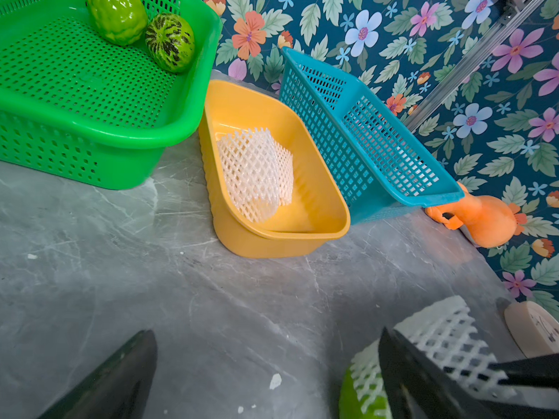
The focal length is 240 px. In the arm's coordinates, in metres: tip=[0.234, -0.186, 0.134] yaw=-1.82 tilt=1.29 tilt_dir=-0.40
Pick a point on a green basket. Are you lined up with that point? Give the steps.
Green basket: pixel (49, 116)
Spot straight below the gripper: (194, 397)
Gap right in the picture ~ -0.137 m
Gap up in the picture ~ 0.106 m
Picture right, in the arm's axes = (cos(yaw), sin(yaw)) = (cos(-1.82), sin(-1.82)) = (-0.247, -0.969)
Picture up, in the arm's axes = (-sin(yaw), cos(yaw)) = (0.969, -0.247)
Move = gap right * picture right + gap up * picture up = -0.137 * (-0.247, -0.969) + 0.106 * (0.969, -0.247) = (0.137, 0.107) m
Goal = tip + move = (0.234, -0.186) + (0.137, 0.107) = (0.371, -0.079) m
Distance to move = sqrt(0.137**2 + 0.107**2) = 0.174 m
Lined up (within 0.02 m)? 0.174 >= 0.02, so no
